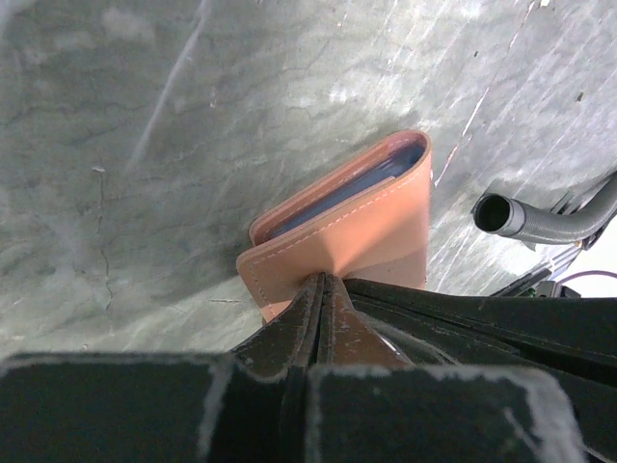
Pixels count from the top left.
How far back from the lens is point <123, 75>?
~8.5 cm.
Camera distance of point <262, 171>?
~12.3 cm.
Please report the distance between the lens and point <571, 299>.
~12.2 cm.
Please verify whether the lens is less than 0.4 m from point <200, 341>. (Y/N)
Y.
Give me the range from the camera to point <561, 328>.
~11.8 cm.
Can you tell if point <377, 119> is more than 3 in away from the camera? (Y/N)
Y.
